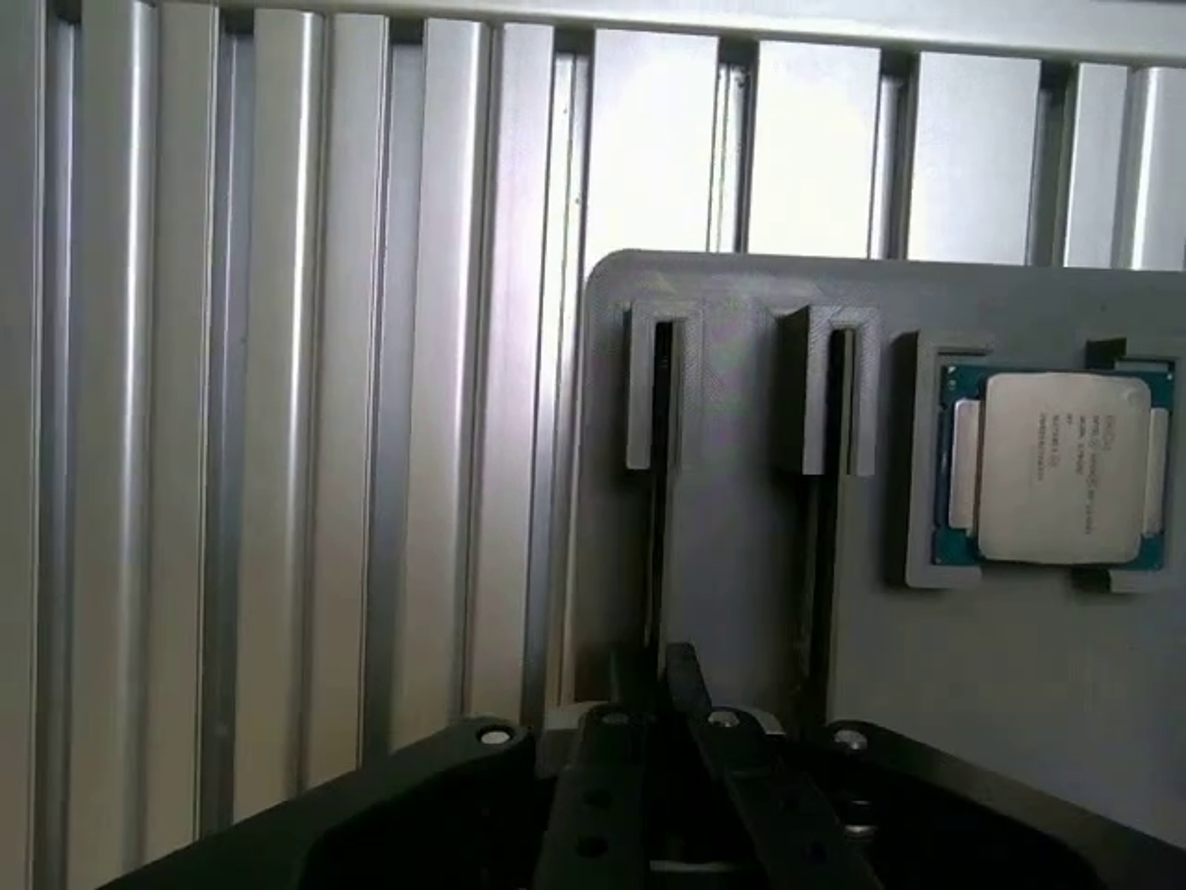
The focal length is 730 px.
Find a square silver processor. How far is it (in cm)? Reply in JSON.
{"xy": [1064, 436], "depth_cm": 15.8}
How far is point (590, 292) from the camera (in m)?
0.170
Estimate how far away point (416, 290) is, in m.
0.176
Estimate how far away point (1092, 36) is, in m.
0.176
